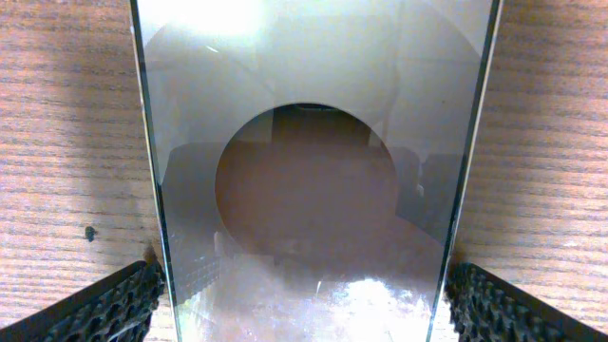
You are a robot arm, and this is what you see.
How should I move — left/right, up/down — so the gripper aims at the phone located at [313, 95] (cm)? A rough figure will do. Answer in JSON. Positive means right and up.

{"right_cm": 0, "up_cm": 6}

In this picture, how far from the camera is the phone (cm)? A rough figure will do. Answer in JSON.

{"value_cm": 7}

